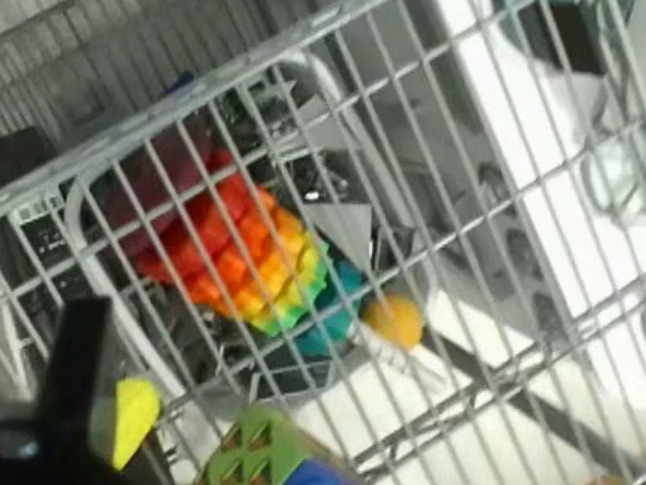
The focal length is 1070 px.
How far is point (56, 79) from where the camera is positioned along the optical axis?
117.0 centimetres

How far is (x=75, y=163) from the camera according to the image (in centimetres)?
54.4

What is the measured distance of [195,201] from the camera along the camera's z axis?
0.960 meters

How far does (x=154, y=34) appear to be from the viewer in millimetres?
1203

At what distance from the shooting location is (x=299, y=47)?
575 mm

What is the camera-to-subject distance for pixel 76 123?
3.898ft

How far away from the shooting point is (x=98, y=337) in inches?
5.59

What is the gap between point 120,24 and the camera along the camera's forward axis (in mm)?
1185
